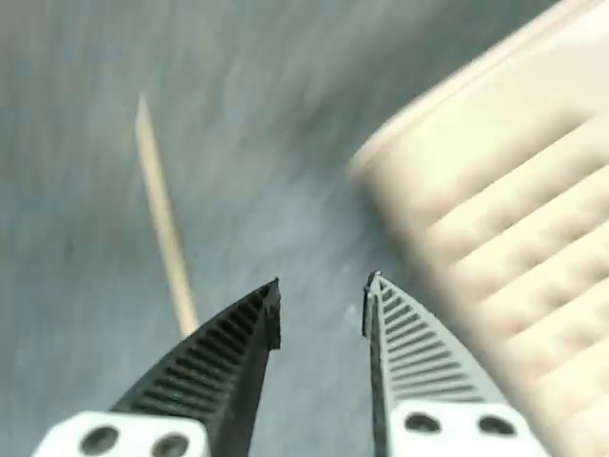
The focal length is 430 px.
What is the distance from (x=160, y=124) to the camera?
24.2 centimetres

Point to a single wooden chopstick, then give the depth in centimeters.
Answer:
(161, 209), 23.7 centimeters

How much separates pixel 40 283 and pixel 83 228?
0.123ft

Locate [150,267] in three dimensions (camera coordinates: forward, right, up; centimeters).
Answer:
(23.8, -8.0, -2.4)

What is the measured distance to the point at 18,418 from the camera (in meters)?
0.238

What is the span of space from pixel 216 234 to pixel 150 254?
38 mm

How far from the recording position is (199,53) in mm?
240

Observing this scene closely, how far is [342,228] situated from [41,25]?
0.213 metres

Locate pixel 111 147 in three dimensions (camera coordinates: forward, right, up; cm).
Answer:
(24.6, -10.4, 4.3)

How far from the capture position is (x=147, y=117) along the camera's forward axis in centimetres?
24.4

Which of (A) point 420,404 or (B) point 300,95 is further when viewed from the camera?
(B) point 300,95

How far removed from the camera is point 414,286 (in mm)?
223

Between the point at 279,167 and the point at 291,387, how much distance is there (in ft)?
0.381

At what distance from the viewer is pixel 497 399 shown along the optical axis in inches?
3.15

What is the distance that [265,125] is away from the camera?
0.745 feet

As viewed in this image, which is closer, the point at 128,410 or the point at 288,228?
the point at 128,410

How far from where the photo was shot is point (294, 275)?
0.229 meters
